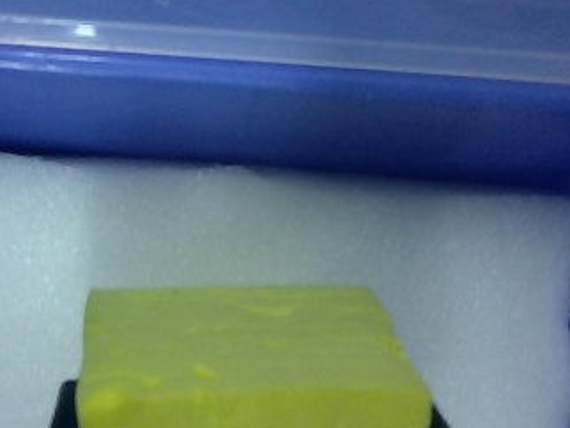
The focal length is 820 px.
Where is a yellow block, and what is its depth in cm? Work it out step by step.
Location: (301, 420)
Edges: (80, 420), (429, 420)
Apparent span = 429 - 80 = 349 px
Actual span ~ 5.6 cm
Depth = focal length * actual span / apparent span = 820 * 5.6 / 349 = 13.2 cm
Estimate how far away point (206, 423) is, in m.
0.131
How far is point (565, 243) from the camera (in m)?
0.205
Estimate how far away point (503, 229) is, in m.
0.205
